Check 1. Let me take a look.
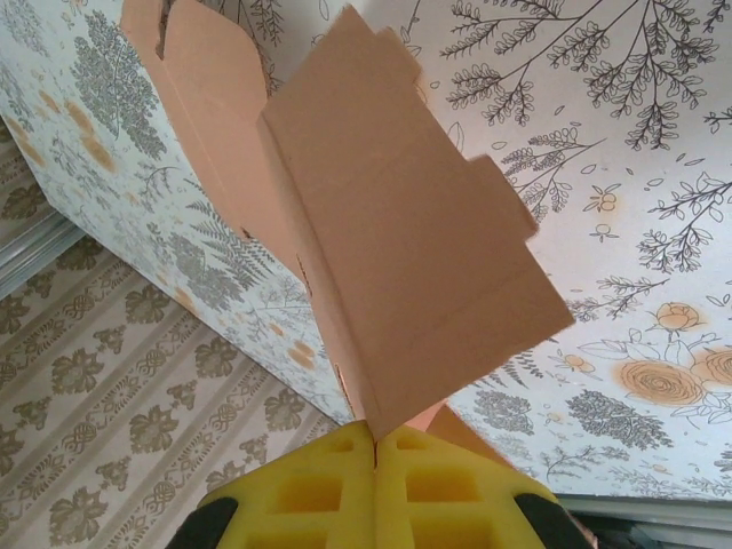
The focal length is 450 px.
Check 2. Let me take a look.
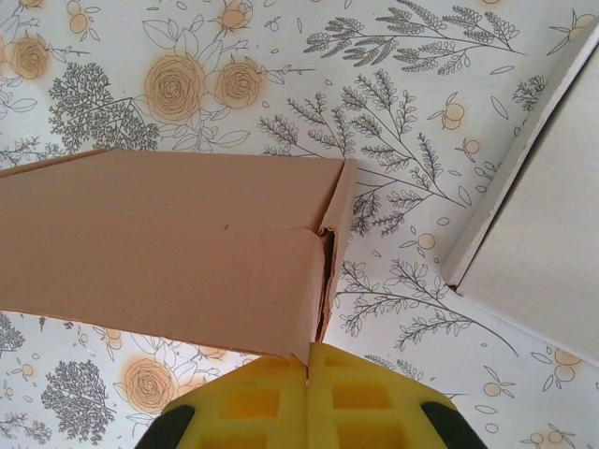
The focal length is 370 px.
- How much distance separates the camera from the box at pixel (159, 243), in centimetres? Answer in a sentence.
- That's 9.7 cm.
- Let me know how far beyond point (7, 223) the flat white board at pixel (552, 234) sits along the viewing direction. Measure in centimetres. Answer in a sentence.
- Depth difference is 5.1 cm.
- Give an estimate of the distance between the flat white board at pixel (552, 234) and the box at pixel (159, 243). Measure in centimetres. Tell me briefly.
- roughly 16.1 cm
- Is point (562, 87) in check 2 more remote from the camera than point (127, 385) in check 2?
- no
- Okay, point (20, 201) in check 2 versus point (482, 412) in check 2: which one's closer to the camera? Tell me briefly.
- Closer: point (20, 201) in check 2
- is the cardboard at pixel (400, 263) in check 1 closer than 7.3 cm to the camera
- no
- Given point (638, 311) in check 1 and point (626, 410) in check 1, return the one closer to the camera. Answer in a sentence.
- That's point (638, 311) in check 1.
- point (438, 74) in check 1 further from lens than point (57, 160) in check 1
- no
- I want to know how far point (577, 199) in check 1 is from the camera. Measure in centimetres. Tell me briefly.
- About 18.8 cm.
